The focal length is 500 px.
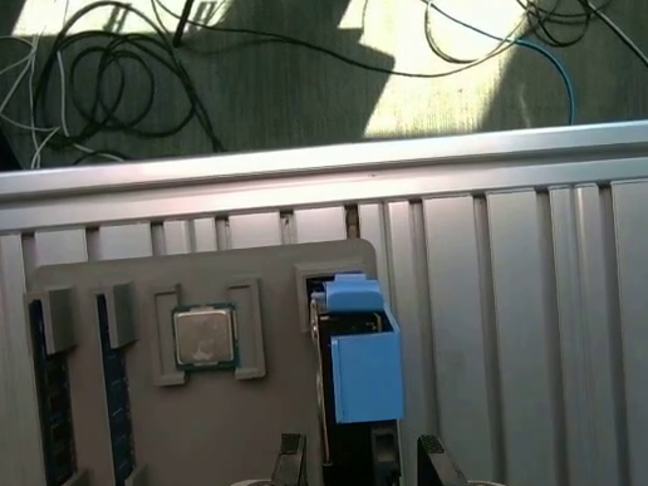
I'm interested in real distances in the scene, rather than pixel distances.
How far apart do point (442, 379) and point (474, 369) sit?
0.81 inches

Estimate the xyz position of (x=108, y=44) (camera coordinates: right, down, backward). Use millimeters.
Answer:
(-491, -451, -1151)

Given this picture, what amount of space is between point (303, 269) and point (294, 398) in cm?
8.0

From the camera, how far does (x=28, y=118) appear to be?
1.15 meters

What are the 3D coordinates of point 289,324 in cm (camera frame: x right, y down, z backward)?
(-2.0, 4.9, -29.4)

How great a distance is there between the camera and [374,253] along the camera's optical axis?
0.30 m

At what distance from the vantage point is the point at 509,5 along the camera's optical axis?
1.15 meters

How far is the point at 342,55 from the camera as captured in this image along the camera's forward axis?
114.8cm

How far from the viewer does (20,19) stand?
45.48 inches

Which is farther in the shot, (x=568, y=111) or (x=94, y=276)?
(x=568, y=111)

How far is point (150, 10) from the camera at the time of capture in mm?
1151

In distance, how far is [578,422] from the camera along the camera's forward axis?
304 mm

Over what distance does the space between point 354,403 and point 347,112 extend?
1059 millimetres

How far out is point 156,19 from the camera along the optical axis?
3.774ft

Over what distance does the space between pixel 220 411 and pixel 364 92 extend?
0.97 meters

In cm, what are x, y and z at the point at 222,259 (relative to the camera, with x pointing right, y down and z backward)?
(-6.0, 1.0, -29.6)

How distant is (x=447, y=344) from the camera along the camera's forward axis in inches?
12.00

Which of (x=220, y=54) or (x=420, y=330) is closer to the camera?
(x=420, y=330)

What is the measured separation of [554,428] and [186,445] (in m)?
0.23

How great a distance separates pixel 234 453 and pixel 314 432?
5.0 cm

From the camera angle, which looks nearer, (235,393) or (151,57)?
(235,393)
